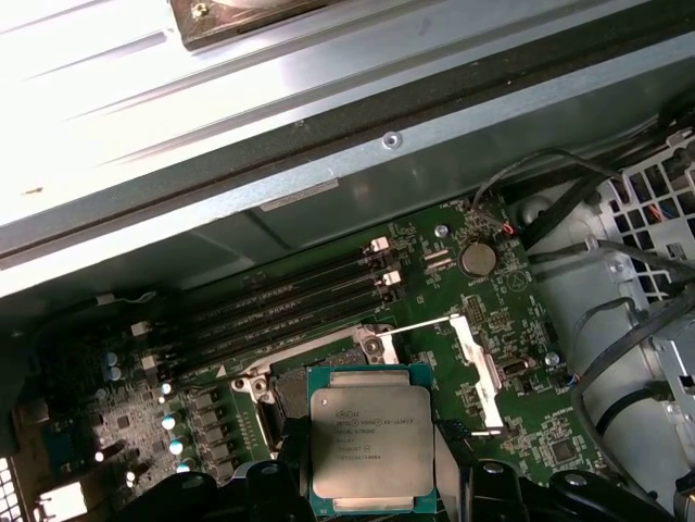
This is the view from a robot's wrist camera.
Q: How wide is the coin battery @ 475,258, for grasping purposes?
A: 0.9 in
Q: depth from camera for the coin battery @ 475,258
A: 10.1 in
